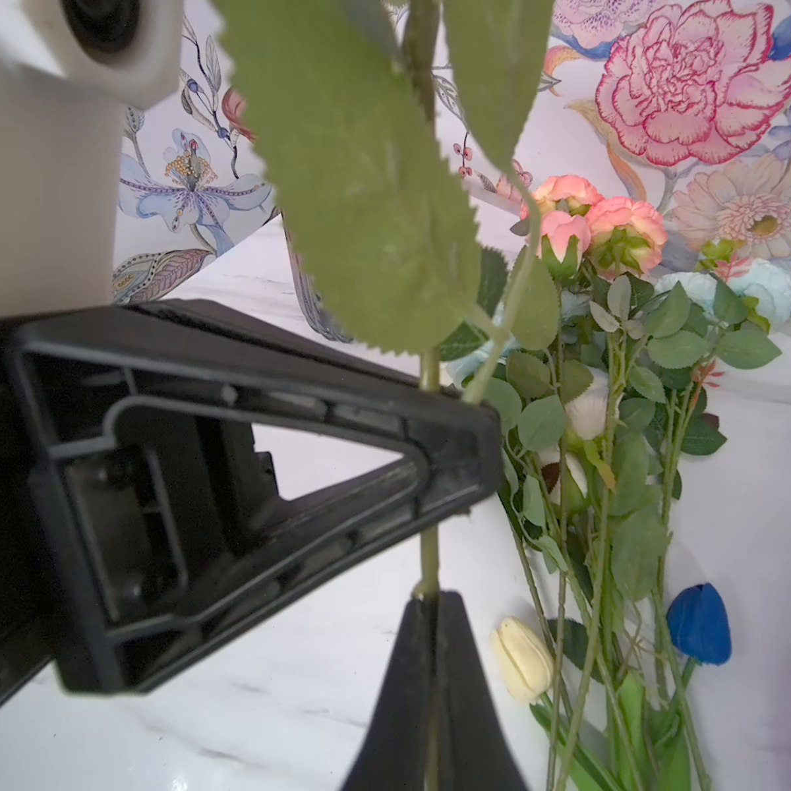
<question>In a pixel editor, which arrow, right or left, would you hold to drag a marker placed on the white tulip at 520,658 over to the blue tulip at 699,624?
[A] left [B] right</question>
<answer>B</answer>
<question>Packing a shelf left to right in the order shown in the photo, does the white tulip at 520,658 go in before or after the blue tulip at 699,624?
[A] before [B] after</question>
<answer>A</answer>
